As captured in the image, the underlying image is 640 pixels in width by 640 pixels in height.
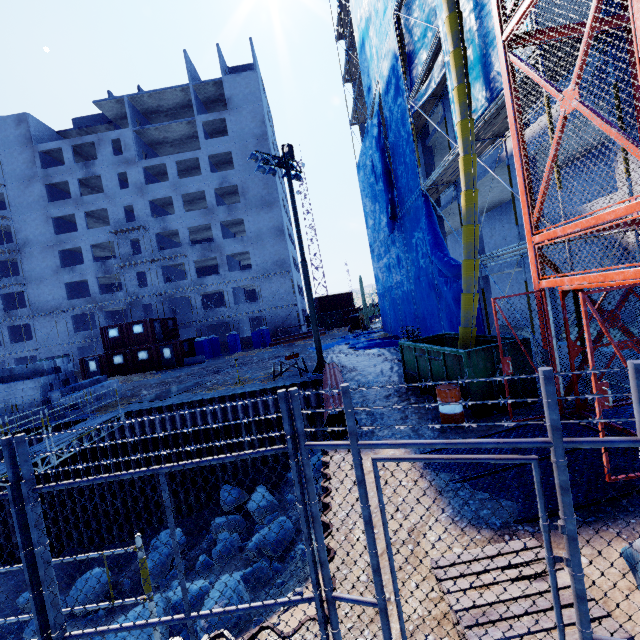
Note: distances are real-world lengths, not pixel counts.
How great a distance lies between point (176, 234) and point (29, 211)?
54.7 ft

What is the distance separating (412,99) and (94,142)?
139ft

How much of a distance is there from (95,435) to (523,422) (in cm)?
1872

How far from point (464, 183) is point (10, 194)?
52.1 meters

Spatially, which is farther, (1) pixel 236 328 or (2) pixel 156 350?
(1) pixel 236 328

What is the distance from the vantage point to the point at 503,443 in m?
1.82

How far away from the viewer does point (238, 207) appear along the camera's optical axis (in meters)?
38.5

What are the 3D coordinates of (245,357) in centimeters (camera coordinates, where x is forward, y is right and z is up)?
(3009, -701, -353)

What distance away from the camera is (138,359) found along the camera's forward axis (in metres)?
31.2

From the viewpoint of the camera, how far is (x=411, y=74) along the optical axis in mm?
14664

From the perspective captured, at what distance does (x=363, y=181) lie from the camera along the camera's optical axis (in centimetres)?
2827

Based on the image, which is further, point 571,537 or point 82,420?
point 82,420

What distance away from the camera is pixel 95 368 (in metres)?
31.3

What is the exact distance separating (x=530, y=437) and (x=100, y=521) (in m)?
19.2

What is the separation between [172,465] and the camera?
2.26 m

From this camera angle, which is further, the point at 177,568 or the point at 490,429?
the point at 490,429

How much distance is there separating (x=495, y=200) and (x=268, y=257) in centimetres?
2645

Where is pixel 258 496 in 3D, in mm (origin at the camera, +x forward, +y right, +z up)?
(12875, -2474, -7101)

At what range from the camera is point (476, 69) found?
9.16 m

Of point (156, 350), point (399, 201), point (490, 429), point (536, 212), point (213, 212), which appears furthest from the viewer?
point (213, 212)

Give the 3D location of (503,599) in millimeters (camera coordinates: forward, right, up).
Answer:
(2916, 1672, -2547)

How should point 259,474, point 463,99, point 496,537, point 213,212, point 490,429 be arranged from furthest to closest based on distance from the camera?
point 213,212, point 259,474, point 463,99, point 490,429, point 496,537

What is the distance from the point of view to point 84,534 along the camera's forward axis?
15.5m
